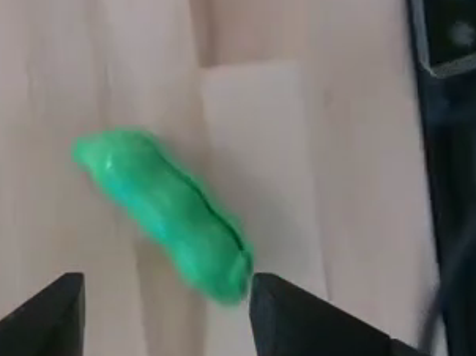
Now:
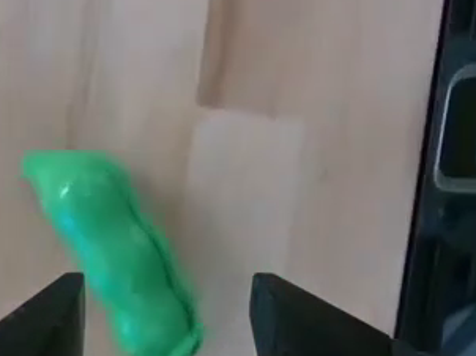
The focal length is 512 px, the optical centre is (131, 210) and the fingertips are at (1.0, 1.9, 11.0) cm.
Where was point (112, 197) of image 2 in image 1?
[149, 160]
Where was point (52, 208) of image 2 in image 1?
[103, 180]
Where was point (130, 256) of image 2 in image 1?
[176, 203]
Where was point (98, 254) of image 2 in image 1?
[150, 208]
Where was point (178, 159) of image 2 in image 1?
[197, 116]
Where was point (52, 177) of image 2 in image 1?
[96, 155]
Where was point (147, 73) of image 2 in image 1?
[152, 55]
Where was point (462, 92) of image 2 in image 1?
out of view
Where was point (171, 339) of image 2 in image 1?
[224, 263]
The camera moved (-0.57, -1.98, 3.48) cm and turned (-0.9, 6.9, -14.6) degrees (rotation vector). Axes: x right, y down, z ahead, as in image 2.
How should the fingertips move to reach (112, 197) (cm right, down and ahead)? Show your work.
In image 1: (149, 160)
Lens distortion: small
Corrected for the turn = (149, 160) rotated by (0.9, -6.9, 14.6) degrees = (101, 150)
Disparity in y = 150 − 197 = -47 px
Pixels from centre = 150 − 210 = -60 px
Depth = (focal length × move down − pixels from centre × move ahead) / disparity = (512 × (-1.98) − (-60) × 3.48) / (-47) = (-1013.76 − (-208.8)) / (-47) = -804.96 / (-47) = 17.1 cm
Right of the camera = (x − centre x) × depth / focal length = (112 − 131) × 17.1 / 512 = -0.6 cm
Down from the camera = (y − centre y) × depth / focal length = (197 − 210) × 17.1 / 512 = -0.4 cm
From the fingertips = (right, down, depth) − fingertips = (-0.6, -0.4, 17.1) − (1.0, 1.9, 11.0) = (-1.6, -2.3, 6.1) cm
Between the fingers? no
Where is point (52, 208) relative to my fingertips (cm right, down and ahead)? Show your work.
In image 1: (103, 180)
Lens distortion: small
Corrected for the turn = (103, 180) rotated by (0.9, -6.9, 14.6) degrees = (51, 157)
Disparity in y = 157 − 208 = -51 px
Pixels from centre = 157 − 210 = -53 px
Depth = (focal length × move down − pixels from centre × move ahead) / disparity = (512 × (-1.98) − (-53) × 3.48) / (-51) = (-1013.76 − (-184.44)) / (-51) = -829.32 / (-51) = 16.3 cm
Right of the camera = (x − centre x) × depth / focal length = (52 − 131) × 16.3 / 512 = -2.5 cm
Down from the camera = (y − centre y) × depth / focal length = (208 − 210) × 16.3 / 512 = -0.1 cm
From the fingertips = (right, down, depth) − fingertips = (-2.5, -0.1, 16.3) − (1.0, 1.9, 11.0) = (-3.5, -2.0, 5.3) cm
Between the fingers? no
